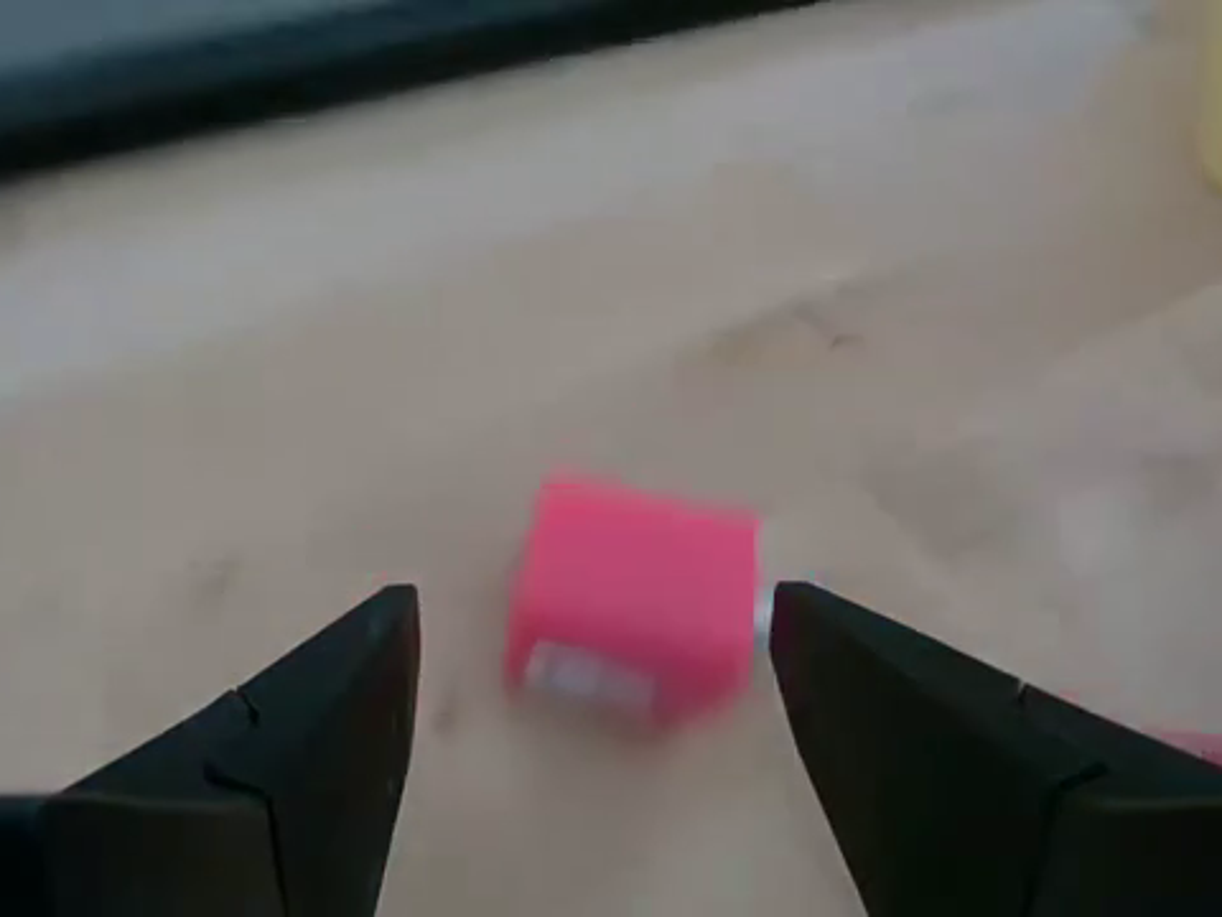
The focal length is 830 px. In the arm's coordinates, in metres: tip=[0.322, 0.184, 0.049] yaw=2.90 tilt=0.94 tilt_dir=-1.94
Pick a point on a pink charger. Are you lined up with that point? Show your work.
Pink charger: pixel (637, 587)
Going straight down, the gripper lands at: (519, 731)
Error right in the image: about 0.014 m
Error up in the image: about 0.015 m
Image right, in the arm's axes = (cos(yaw), sin(yaw)) = (cos(2.90), sin(2.90)) = (-0.971, 0.239)
Image up, in the arm's axes = (-sin(yaw), cos(yaw)) = (-0.239, -0.971)
Move = error right * image right + error up * image up = 0.014 * (-0.971, 0.239) + 0.015 * (-0.239, -0.971) = (-0.017, -0.011) m
New position = tip + move = (0.322, 0.184) + (-0.017, -0.011) = (0.305, 0.173) m
Distance to move = sqrt((-0.017)^2 + (-0.011)^2) = 0.02025 m
Lined up (within 0.02 m)? 0.02025 >= 0.02, so no
